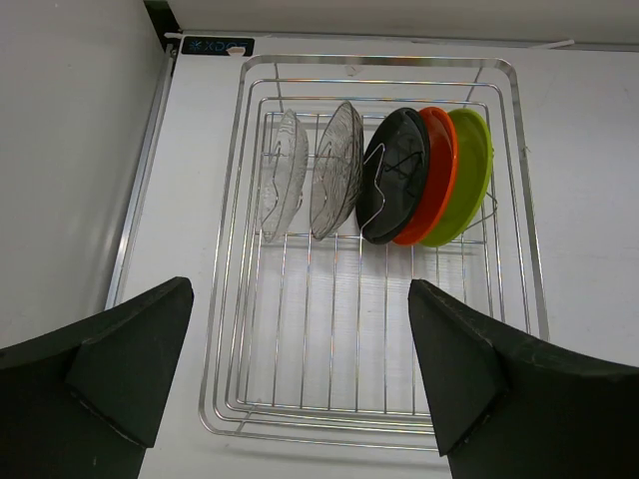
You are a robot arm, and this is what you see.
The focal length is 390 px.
If you covered the half of the photo that doesn't show the green plate at (473, 170), which half would stay visible, left or right?
Answer:
right
Starting from the middle of the photo, should the arm slide right or left to avoid the green plate at (473, 170)?
Answer:
left
Would swinging the camera right bring the orange plate at (442, 172) closer to the middle of the image?
Answer:
yes
